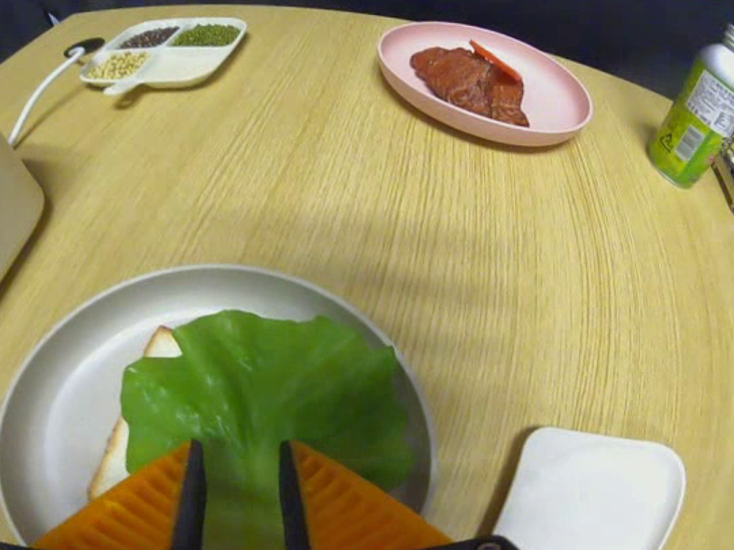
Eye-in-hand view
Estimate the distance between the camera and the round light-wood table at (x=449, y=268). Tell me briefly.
Roughly 26.0 cm from the viewpoint.

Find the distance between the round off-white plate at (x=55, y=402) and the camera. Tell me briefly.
Close to 17.0 cm.

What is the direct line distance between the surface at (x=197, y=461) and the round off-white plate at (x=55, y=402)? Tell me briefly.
11.1 cm

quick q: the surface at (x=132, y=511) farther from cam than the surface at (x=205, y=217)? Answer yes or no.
no

